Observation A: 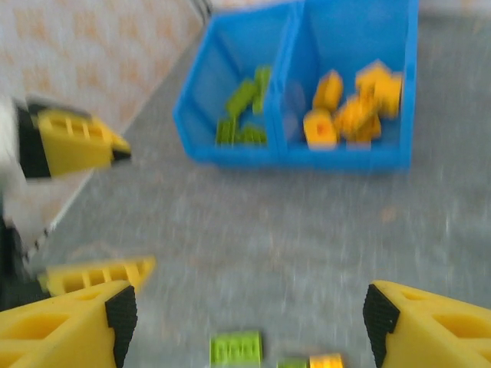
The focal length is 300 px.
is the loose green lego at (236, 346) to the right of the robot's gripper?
no
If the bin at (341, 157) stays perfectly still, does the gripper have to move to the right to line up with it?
yes
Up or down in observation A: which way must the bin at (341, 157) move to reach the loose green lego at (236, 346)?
down
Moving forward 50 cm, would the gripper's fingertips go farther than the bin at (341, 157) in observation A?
yes
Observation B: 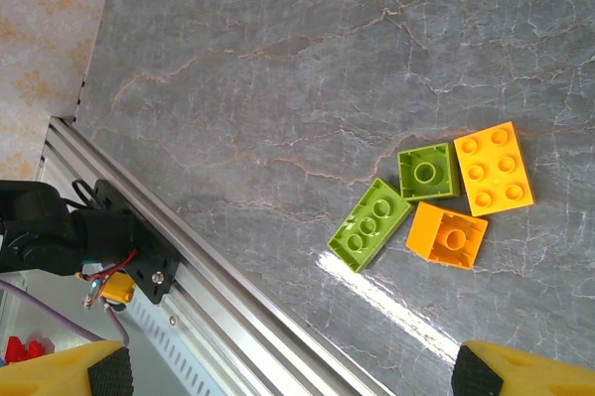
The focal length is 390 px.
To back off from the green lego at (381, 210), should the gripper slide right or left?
left
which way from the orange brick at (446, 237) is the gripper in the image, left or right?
left
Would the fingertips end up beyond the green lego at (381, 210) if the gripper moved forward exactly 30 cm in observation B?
yes
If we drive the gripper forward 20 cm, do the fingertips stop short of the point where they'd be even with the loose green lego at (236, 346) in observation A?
no
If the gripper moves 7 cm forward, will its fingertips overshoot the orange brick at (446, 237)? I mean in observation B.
no
